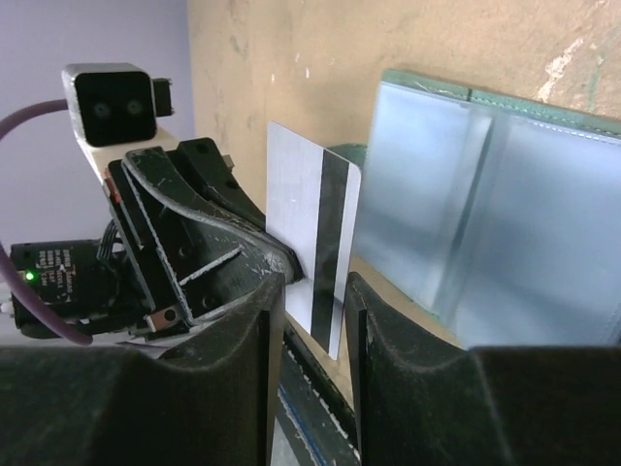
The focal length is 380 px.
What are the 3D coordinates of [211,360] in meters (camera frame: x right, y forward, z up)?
(-0.018, 0.066, -0.021)

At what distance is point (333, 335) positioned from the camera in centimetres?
15.0

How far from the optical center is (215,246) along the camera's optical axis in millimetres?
190

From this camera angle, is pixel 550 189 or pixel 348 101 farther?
pixel 348 101

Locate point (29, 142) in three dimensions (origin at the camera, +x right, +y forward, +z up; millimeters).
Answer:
(-475, 621, 159)

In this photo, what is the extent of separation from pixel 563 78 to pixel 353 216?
80mm

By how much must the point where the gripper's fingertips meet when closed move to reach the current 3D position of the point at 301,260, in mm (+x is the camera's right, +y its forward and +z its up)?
(-5, 5, 7)

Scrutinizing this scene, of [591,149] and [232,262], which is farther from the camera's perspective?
[232,262]

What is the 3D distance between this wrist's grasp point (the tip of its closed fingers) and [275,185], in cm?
4.1

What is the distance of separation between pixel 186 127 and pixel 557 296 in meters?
0.716

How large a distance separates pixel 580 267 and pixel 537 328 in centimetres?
2.7

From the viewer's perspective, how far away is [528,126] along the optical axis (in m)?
0.121

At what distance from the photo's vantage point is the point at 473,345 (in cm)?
15.4

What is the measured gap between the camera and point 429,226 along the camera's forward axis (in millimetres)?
170

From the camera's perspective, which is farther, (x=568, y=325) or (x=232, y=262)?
(x=232, y=262)

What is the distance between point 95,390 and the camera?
0.032m

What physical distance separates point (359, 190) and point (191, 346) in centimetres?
6.8

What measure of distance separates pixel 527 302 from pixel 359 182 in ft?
0.233

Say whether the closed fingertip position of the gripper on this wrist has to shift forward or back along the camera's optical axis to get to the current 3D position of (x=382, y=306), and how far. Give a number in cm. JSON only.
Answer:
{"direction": "back", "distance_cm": 4.5}

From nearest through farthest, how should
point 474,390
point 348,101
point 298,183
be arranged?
point 474,390
point 298,183
point 348,101

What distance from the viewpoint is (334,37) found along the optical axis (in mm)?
237

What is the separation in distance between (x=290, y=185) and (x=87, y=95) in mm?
141

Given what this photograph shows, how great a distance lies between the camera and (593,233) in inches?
4.17

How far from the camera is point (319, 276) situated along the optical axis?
0.147 m

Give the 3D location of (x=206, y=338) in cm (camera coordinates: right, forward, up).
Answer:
(-2.4, 8.3, -2.2)

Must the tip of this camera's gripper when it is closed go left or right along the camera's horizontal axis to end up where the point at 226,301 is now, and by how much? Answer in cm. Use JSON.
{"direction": "left", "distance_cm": 4.6}

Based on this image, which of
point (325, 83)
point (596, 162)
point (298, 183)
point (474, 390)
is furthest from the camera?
point (325, 83)
